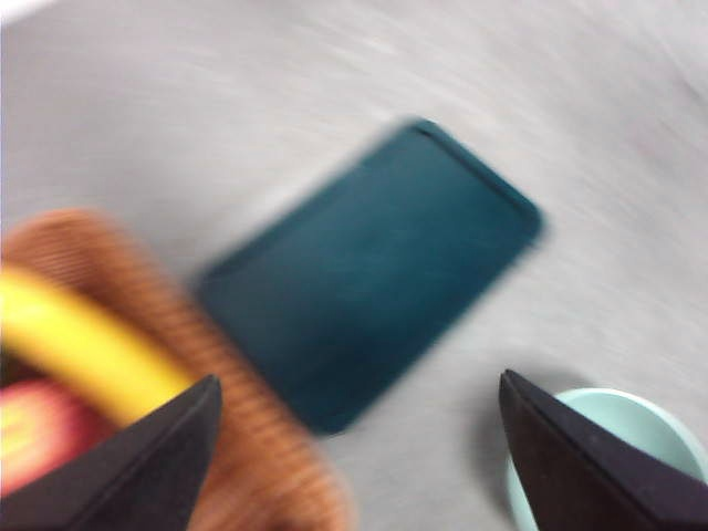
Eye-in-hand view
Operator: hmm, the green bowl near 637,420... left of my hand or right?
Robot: Right.
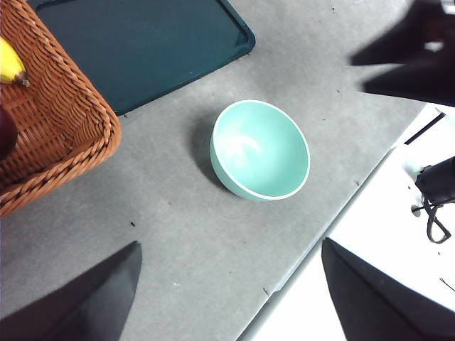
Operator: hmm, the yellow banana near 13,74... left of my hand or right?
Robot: Left.
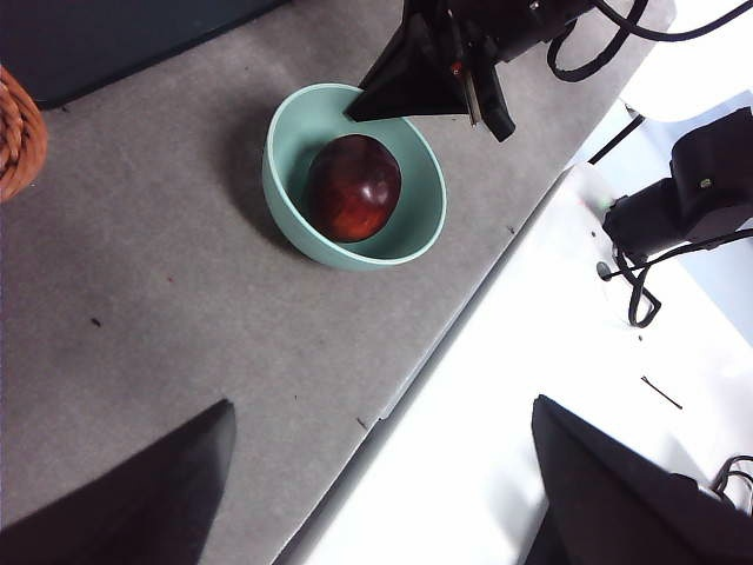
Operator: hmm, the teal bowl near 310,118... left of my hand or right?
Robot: Left.
